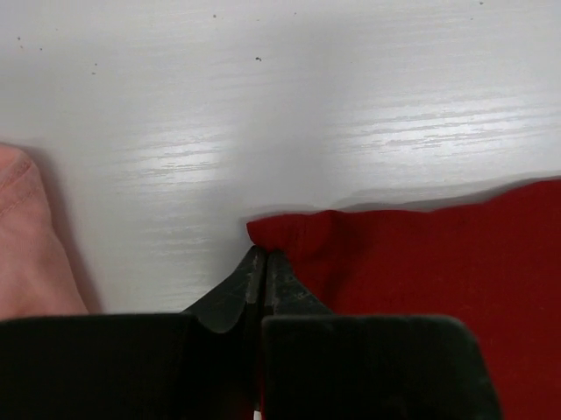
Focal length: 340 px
Query: Say the depth of pixel [96, 146]. No need to be exact.
Result: 14 centimeters
Query: Please determine how far apart pixel [164, 228] and pixel [0, 155] are. No need to be exact.
Result: 7 centimeters
Query: Estimate the camera's range to pixel [60, 237]. No need to be exact.
Result: 14 centimeters
Query: How much distance separates the camera from pixel [164, 228]? No need to be exact.
Result: 15 centimeters
Query: Need depth of pixel [0, 155] from the camera. No need to be exact.
Result: 13 centimeters
Query: In this picture, how far from the camera is pixel [156, 59]? No need to be exact.
Result: 13 centimeters
Query: So how far away from us is pixel [230, 17] in this picture? No need to be exact.
Result: 13 centimeters
